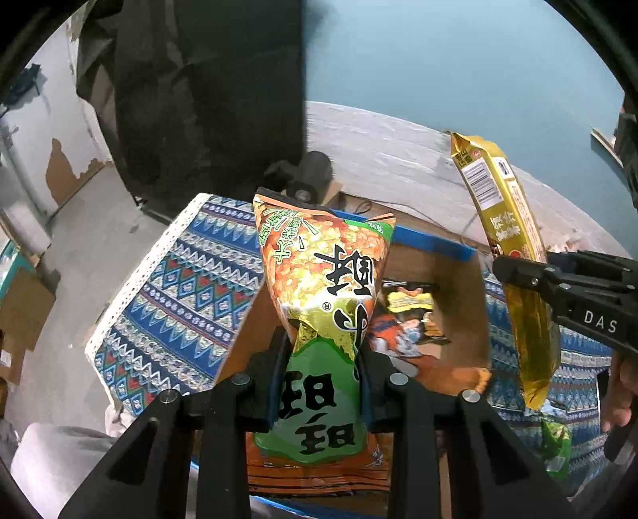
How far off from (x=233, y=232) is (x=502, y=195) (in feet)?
1.31

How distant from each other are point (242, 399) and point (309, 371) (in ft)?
0.09

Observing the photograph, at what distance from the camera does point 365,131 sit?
750mm

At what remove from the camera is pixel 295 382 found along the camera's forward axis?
8.3 centimetres

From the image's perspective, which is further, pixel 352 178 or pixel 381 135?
pixel 352 178

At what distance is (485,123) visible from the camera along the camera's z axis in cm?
52.8

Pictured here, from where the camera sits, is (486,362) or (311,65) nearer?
(486,362)

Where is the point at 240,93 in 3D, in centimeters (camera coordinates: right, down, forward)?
(-18.5, -41.9, 45.3)

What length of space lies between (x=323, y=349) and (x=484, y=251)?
3.468ft

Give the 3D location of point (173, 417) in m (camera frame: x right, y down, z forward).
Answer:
(-0.043, 0.045, 0.054)

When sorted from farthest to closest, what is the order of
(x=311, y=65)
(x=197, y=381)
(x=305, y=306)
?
(x=311, y=65), (x=197, y=381), (x=305, y=306)

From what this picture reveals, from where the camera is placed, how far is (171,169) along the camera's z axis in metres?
0.51

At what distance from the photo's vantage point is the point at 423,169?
766mm

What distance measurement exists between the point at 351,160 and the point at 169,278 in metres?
0.77

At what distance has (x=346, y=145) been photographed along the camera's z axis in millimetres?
824

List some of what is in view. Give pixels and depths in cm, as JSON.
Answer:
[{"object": "cardboard box", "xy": [465, 315], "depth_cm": 24.6}, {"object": "green-orange snack bag", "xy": [323, 304], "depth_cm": 9.2}]

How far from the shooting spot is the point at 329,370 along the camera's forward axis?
84 mm

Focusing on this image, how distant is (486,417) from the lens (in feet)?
0.17
